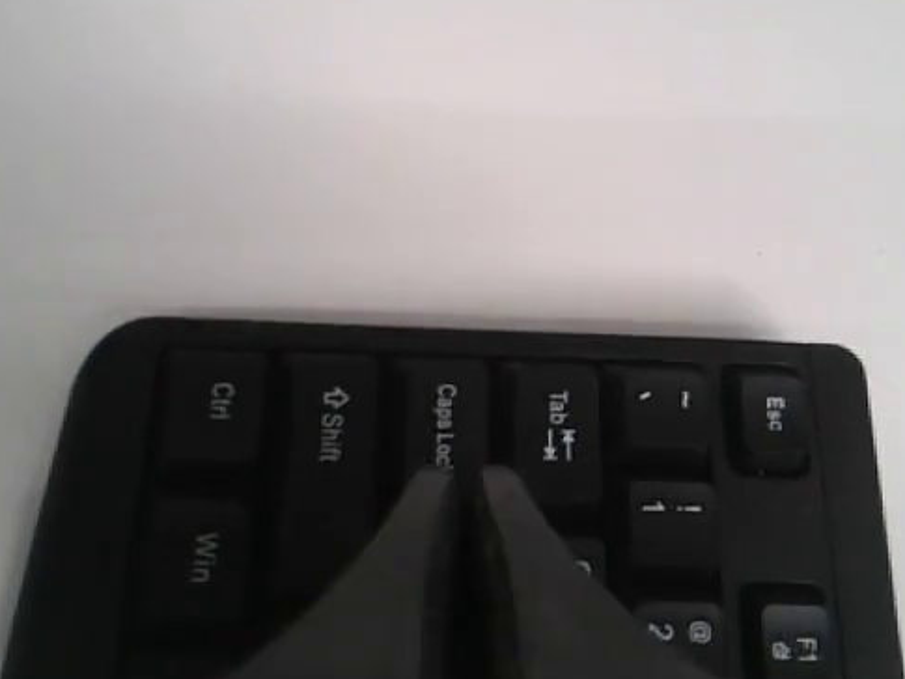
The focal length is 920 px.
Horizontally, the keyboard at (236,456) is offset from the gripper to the left.
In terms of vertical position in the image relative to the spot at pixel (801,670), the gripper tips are further up.
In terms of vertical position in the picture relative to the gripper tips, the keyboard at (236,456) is further up.
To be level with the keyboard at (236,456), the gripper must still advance 3.2 centimetres.
